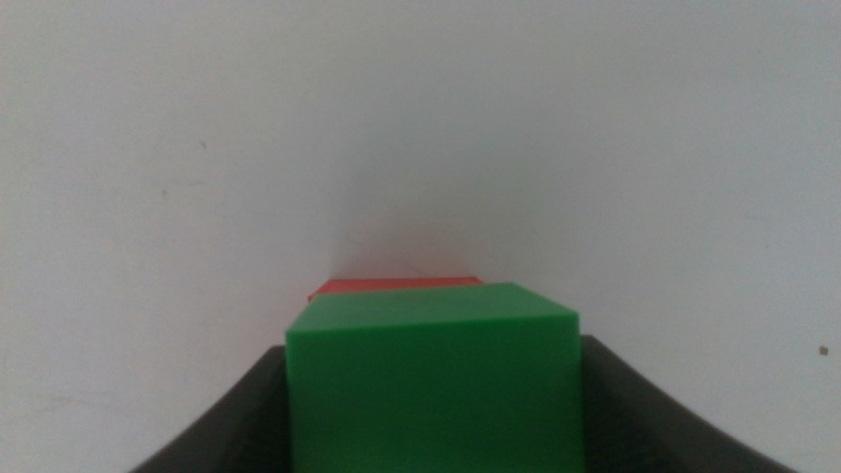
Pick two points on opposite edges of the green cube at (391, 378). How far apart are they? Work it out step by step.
True size ≈ 5.0 cm
Edge pixels: (288, 378), (580, 378)
Apparent size = 580 - 288 = 292 px
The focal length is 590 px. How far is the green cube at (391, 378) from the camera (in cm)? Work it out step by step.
Depth = focal length · true size / apparent size = 590 · 5.0 / 292 = 10.1 cm
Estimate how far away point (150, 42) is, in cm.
18.8
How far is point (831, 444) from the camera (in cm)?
20.5
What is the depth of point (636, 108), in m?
0.204
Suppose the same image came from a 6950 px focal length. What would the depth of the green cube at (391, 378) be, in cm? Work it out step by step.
Depth = focal length · true size / apparent size = 6950 · 5.0 / 292 = 119.0 cm
